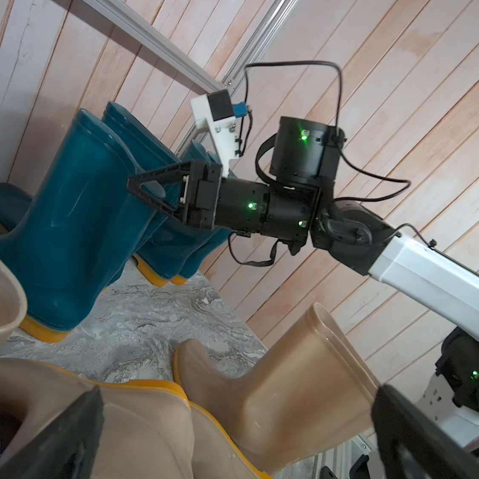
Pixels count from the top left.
**Which side of centre, right or left, is the only one the beige boot at pixel (21,391) is present in?**
left

**Would the beige boot at pixel (21,391) have to move rightward in the picture to reach its centre?**
yes

**Treated as a south-up map, would the beige boot at pixel (21,391) lie to the north of the dark teal rain boot at pixel (67,249)?**
yes

**Going to the dark teal rain boot at pixel (67,249) and then back again, does the gripper move rightward first, in the camera's view?**
no

**Which side should I shove the dark teal rain boot at pixel (67,249) from, right or left, so it slides out of the frame across the closer side edge?**
right

